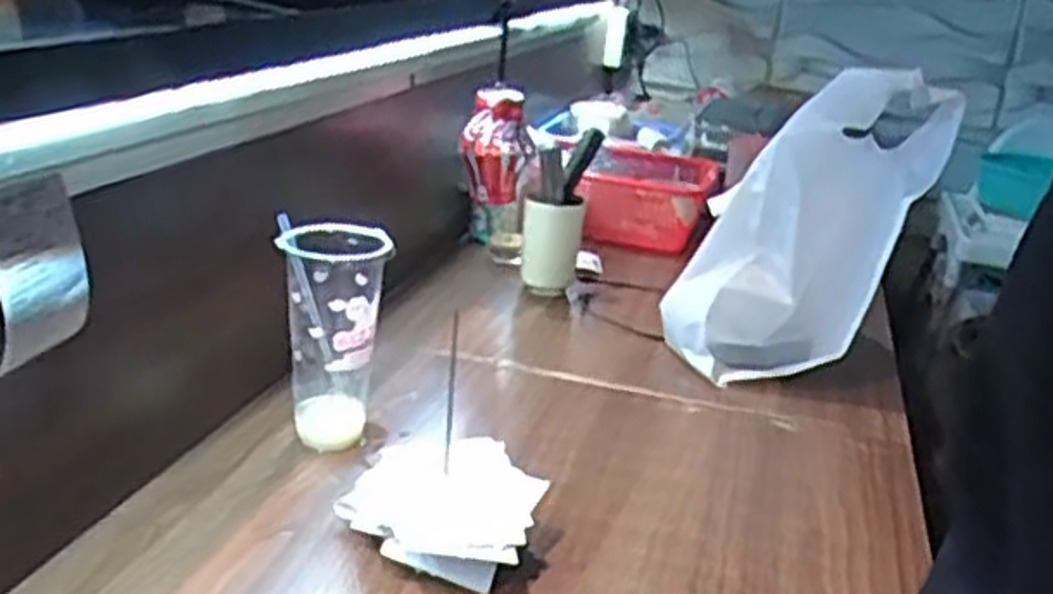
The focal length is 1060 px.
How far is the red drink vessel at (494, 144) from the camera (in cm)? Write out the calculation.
Edges: (491, 85), (499, 206)
True span ≈ 14.9 cm
Span in pixels = √((499 − 491)² + (206 − 85)²) = 121 px
Depth = focal length × true span ÷ span in pixels = 1060 × 14.9 ÷ 121 = 130.5 cm
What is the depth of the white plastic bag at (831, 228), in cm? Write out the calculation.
Edges: (889, 69), (720, 386)
True span ≈ 39.4 cm
Span in pixels = √((889 − 720)² + (386 − 69)²) = 359 px
Depth = focal length × true span ÷ span in pixels = 1060 × 39.4 ÷ 359 = 116.3 cm
